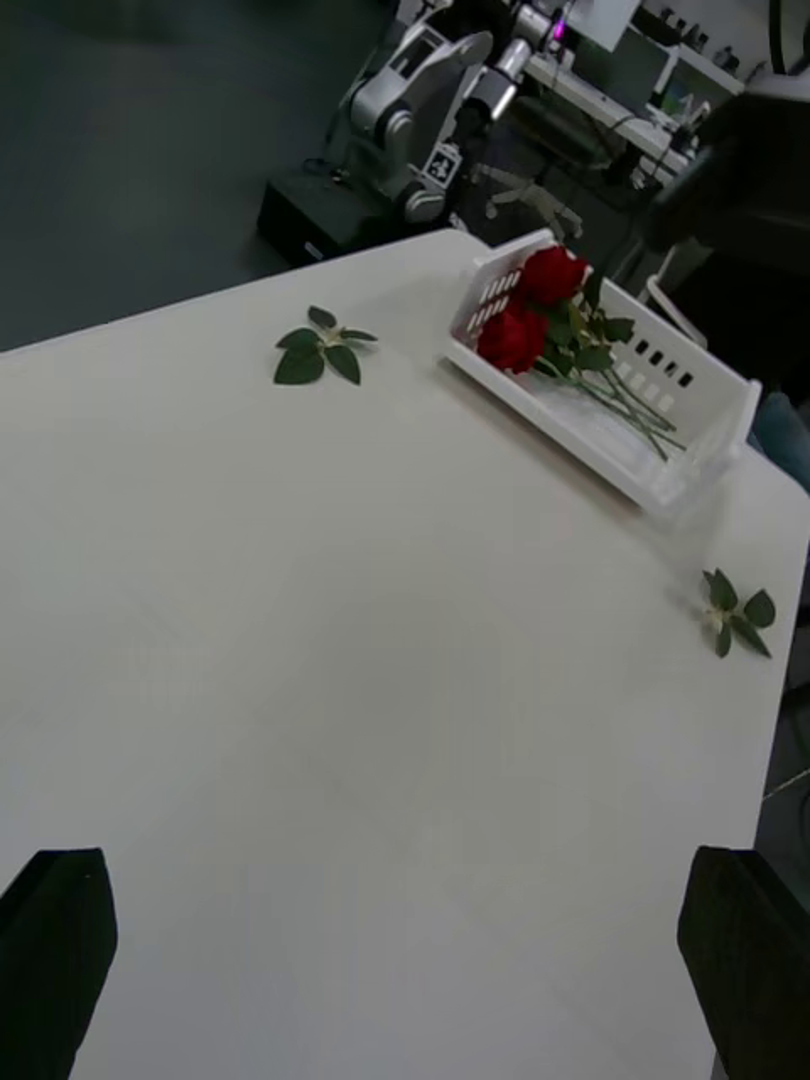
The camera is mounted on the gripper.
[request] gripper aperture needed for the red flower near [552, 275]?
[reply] 7.4cm
